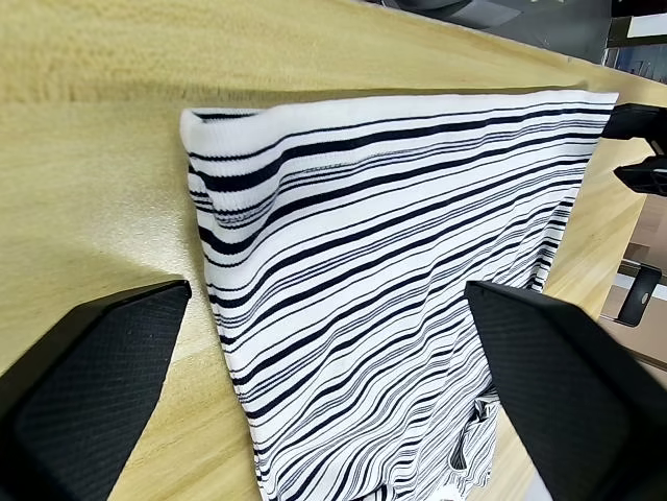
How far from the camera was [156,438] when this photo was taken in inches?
4.30

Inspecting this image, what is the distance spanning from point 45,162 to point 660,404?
0.118m

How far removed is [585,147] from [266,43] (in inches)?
10.37

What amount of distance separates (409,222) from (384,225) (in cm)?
1.7

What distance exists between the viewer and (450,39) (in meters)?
0.129

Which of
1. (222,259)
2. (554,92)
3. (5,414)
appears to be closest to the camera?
(5,414)

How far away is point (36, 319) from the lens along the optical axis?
7.5cm

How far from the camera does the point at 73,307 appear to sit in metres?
0.079

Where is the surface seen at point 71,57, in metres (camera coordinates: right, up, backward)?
(-0.052, 0.043, -0.062)

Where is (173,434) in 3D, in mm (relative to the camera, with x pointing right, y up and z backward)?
(-56, -58, -113)

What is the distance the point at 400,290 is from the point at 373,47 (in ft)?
0.342

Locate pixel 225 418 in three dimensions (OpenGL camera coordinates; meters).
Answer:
(-0.042, -0.058, -0.124)

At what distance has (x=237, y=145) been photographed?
0.283ft

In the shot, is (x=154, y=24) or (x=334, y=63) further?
(x=334, y=63)

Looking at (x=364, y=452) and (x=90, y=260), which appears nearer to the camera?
(x=90, y=260)

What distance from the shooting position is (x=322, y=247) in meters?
0.119

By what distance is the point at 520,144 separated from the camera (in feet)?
0.614

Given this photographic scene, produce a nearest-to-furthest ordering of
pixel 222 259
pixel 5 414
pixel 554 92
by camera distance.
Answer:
pixel 5 414
pixel 222 259
pixel 554 92

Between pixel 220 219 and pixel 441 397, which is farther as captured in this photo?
pixel 441 397

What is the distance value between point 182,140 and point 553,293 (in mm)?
405

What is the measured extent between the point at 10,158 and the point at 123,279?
3.4 centimetres

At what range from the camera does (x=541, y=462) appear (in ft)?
0.219

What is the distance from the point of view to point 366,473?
20.5 centimetres
